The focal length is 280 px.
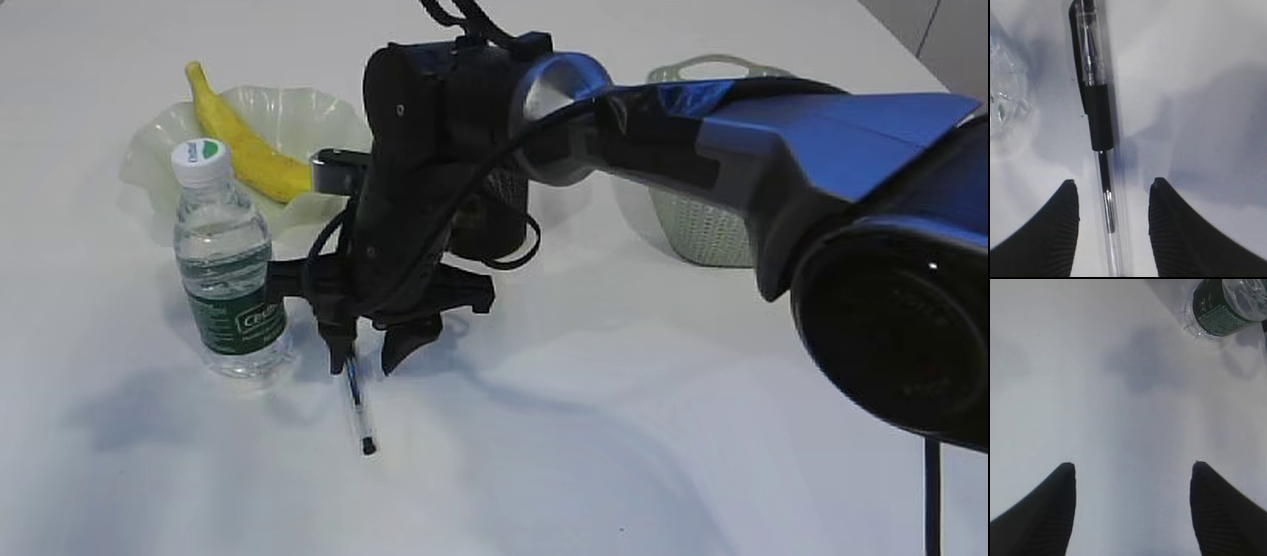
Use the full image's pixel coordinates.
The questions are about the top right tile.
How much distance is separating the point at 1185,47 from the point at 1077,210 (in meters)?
0.079

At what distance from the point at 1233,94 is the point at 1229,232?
6.4cm

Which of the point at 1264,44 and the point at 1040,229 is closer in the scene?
the point at 1040,229

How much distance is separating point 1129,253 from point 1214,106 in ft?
0.286

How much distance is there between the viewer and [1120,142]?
0.444 ft

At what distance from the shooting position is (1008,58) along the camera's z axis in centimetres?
12.7

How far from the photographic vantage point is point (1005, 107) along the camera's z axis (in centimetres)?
12.6

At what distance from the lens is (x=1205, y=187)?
5.18 inches

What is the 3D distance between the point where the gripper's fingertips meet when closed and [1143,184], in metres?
0.022

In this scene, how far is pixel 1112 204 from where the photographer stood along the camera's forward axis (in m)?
0.145

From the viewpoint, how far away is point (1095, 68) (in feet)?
0.398

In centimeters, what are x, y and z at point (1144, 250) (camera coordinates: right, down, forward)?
(0.8, 5.7, 14.8)

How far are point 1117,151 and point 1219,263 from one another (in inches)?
3.09

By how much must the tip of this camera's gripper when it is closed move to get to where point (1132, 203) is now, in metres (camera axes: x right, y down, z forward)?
(0.009, 0.012, 0.021)

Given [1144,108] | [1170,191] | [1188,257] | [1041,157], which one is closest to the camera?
[1188,257]

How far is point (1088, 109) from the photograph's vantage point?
12.6cm

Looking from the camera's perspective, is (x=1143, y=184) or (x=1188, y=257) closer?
(x=1188, y=257)

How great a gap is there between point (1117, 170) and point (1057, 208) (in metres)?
0.052

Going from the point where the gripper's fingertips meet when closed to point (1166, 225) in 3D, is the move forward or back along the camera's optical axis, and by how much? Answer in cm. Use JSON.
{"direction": "back", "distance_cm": 3.1}

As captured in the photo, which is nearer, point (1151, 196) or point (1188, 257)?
point (1188, 257)

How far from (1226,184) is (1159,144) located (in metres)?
0.034

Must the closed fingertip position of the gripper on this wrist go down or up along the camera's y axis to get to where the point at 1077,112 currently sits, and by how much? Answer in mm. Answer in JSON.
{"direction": "up", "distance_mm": 33}

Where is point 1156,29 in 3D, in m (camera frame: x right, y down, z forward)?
(0.012, -0.045, 0.118)

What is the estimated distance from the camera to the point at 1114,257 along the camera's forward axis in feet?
0.505

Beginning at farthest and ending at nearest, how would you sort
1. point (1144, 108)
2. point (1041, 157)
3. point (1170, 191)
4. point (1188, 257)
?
point (1041, 157), point (1144, 108), point (1170, 191), point (1188, 257)

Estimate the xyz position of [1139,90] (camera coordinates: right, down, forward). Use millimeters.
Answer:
(5, -22, 126)

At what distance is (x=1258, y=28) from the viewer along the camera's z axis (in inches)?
4.31
